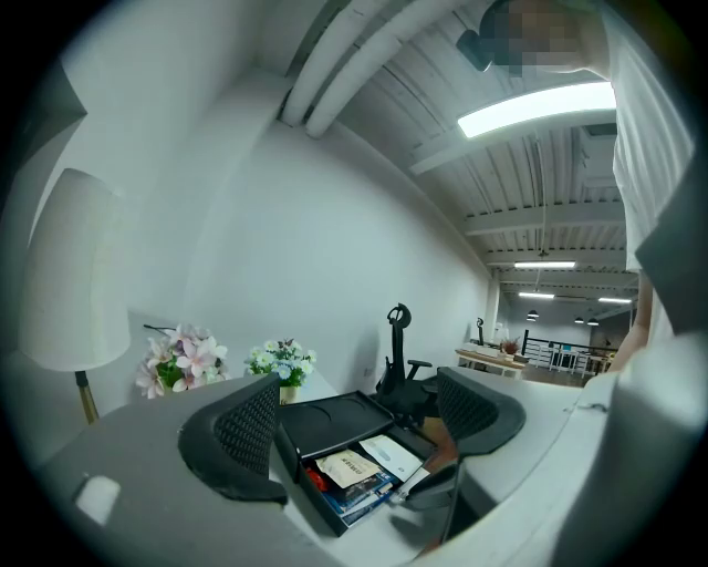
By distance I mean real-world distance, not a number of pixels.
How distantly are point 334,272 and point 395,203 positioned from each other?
41.06 inches

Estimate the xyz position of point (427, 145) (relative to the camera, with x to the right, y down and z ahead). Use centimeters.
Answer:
(76.0, -147.3, 139.4)

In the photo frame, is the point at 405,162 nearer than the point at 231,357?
No

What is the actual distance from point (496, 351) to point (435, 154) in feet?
7.383

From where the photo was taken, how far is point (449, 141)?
1.184 m

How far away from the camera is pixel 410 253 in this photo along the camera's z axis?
1839 mm

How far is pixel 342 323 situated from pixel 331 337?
144 millimetres

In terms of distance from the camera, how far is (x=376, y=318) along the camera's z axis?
5.218 feet

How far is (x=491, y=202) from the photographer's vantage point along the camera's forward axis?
1943 mm

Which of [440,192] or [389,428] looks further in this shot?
[440,192]

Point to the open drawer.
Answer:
(354, 471)

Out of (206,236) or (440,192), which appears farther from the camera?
(440,192)

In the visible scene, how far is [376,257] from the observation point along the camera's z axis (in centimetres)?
155.5

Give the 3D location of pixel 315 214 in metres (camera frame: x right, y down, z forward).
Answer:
(-0.308, -0.534, 1.204)

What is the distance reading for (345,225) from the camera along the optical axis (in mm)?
1352

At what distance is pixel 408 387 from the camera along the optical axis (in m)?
1.121

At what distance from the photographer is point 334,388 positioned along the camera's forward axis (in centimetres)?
135.1

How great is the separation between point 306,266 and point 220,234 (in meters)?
0.621
